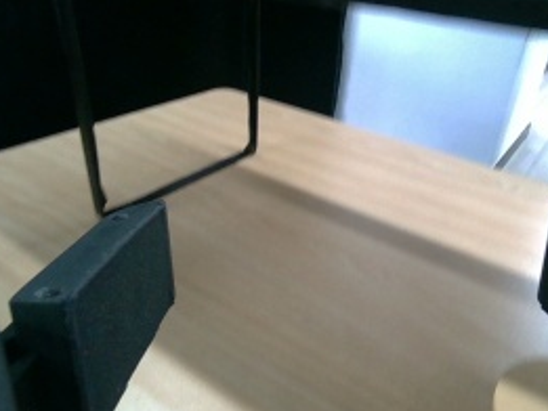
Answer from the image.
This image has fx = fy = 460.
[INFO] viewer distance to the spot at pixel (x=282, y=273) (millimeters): 351
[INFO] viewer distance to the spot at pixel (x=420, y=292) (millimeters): 334
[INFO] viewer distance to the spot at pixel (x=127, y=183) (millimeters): 466
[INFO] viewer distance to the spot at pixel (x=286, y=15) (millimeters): 1683
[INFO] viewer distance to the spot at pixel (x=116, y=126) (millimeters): 589
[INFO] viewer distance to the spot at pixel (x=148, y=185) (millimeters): 464
